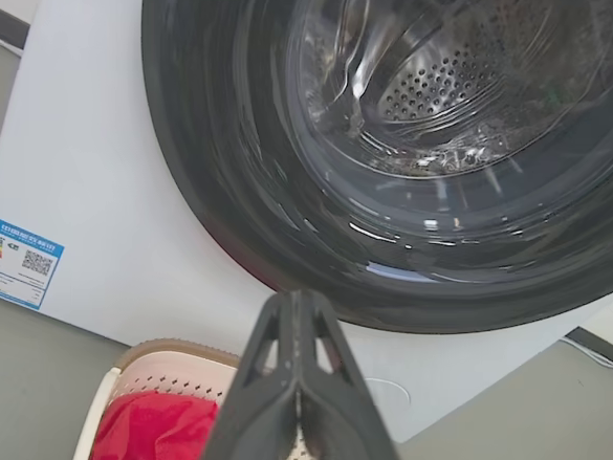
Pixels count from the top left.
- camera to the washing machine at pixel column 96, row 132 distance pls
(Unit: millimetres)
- The distance between the lens and the washing machine at pixel column 96, row 132 is 416 millimeters.
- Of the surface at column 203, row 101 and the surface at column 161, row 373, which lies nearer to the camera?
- Comparing the surface at column 203, row 101 and the surface at column 161, row 373, the smaller distance from the camera belongs to the surface at column 203, row 101.
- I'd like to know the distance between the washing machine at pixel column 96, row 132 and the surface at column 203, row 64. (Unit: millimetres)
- In the real scene, the washing machine at pixel column 96, row 132 and the surface at column 203, row 64 are separated by 119 millimeters, point to point.
